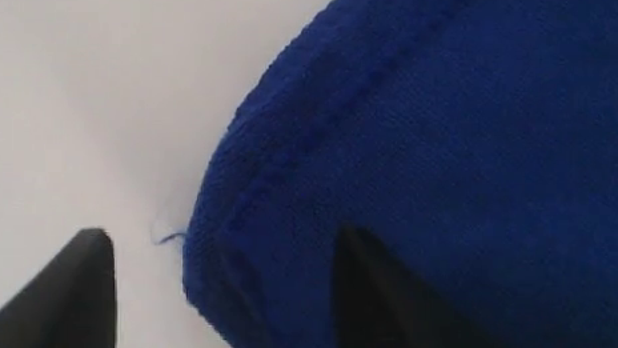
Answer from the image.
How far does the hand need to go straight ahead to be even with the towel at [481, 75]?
~50 mm
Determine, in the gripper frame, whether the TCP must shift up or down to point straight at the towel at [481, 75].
Up
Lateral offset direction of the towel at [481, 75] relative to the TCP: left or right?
Right
